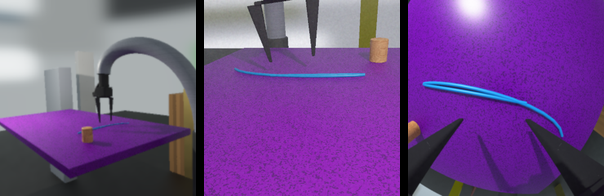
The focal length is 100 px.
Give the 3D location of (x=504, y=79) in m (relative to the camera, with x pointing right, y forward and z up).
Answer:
(-0.003, 0.156, 0.029)

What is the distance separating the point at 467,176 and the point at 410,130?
0.678ft

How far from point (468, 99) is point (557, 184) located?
2833mm

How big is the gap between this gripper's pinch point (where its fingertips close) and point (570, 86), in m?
0.152

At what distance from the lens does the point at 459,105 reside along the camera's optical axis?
16.4 cm

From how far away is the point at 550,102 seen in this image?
0.166 metres

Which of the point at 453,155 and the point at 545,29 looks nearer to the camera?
the point at 545,29

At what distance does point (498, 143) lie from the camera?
18.3cm

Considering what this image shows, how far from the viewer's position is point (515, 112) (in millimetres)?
169

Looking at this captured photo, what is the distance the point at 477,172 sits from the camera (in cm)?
20.7

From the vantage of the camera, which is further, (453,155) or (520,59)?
(453,155)

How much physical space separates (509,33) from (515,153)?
0.758ft

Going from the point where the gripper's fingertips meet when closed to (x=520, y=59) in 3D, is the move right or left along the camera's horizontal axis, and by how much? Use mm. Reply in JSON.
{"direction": "right", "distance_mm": 40}

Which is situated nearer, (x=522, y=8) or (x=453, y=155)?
(x=522, y=8)

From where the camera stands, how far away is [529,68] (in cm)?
15.3

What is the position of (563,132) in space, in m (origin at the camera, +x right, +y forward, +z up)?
(0.125, 0.182, -0.072)

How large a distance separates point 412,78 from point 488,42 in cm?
18.7

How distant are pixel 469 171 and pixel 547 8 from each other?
16.87 inches

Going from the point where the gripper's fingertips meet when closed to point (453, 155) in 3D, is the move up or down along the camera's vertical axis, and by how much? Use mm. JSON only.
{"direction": "down", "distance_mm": 115}

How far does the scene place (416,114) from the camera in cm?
16.7

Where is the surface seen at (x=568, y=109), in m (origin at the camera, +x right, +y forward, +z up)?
(0.126, 0.171, -0.024)

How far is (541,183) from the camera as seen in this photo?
0.228 m

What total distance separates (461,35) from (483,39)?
0.042 m

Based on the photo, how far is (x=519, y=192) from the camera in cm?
24.0

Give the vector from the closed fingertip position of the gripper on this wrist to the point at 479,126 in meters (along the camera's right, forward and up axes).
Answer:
(-0.033, 0.038, -0.020)
